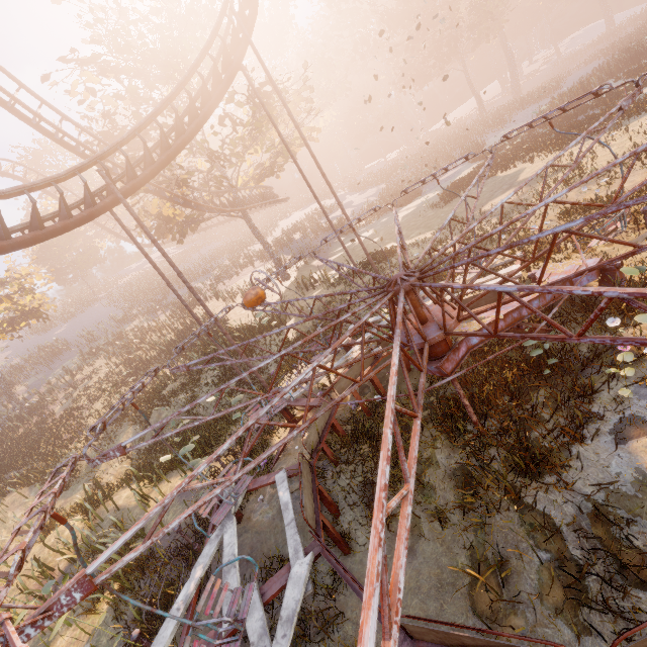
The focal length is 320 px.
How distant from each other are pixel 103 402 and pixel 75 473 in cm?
618

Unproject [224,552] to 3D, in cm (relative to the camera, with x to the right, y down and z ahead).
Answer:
(-177, 412, 582)

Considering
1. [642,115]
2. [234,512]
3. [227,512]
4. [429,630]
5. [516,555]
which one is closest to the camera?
[429,630]

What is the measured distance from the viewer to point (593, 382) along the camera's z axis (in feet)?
17.1

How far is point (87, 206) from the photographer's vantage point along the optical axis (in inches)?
436

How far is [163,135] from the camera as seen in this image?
11.6 m

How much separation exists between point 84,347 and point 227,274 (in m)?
17.1

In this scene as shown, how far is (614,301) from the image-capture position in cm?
658

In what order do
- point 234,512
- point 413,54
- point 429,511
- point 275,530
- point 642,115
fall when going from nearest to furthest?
point 429,511
point 234,512
point 275,530
point 642,115
point 413,54

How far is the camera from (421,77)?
4841cm

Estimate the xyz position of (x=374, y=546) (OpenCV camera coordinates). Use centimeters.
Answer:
(21, 93, 135)

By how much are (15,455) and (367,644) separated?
28117 mm

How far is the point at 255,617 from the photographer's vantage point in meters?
4.57

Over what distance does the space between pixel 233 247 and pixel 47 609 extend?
5112 cm

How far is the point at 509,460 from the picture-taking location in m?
5.25

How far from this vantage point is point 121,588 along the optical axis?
786 centimetres

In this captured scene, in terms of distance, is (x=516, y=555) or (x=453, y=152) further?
(x=453, y=152)

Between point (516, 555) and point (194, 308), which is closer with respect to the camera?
point (516, 555)

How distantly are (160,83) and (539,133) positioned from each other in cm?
2531

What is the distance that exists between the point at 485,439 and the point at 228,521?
16.7ft

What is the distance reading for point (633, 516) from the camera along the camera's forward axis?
4137 mm

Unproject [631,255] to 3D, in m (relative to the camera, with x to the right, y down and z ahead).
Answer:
(2.87, -0.64, 3.02)

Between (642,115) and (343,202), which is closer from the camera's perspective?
(642,115)
